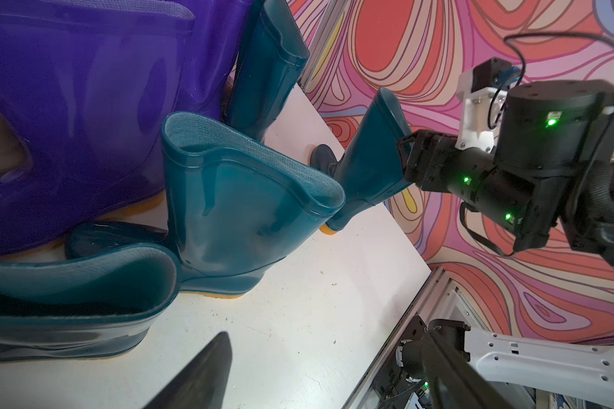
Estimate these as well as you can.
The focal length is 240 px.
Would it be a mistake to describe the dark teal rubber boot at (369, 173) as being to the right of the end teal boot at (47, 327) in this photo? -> no
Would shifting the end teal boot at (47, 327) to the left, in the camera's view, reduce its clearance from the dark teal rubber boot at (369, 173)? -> no
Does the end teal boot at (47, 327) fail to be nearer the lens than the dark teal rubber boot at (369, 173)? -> no
